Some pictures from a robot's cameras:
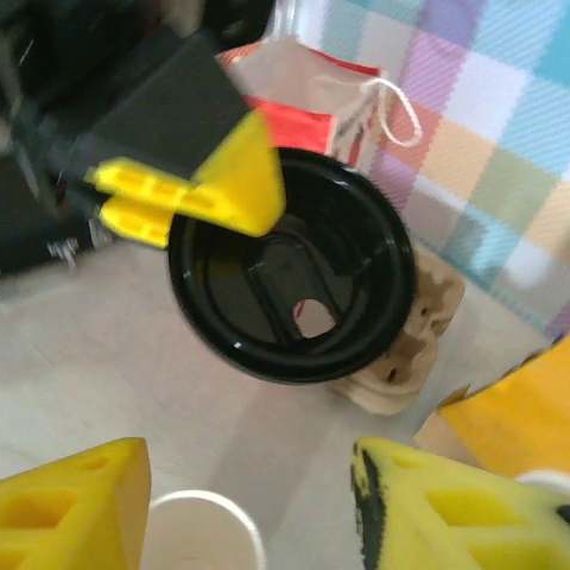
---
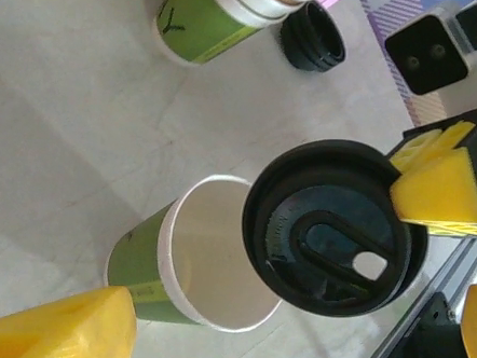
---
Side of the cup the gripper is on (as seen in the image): right
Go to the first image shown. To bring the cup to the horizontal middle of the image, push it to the right.
